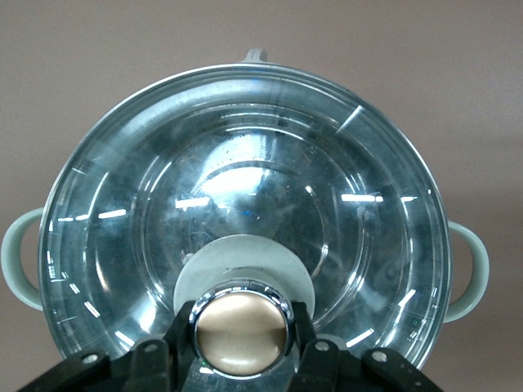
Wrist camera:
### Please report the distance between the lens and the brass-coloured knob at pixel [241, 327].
I'd say 13.0 centimetres.

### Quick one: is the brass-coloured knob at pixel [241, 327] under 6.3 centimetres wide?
Yes.

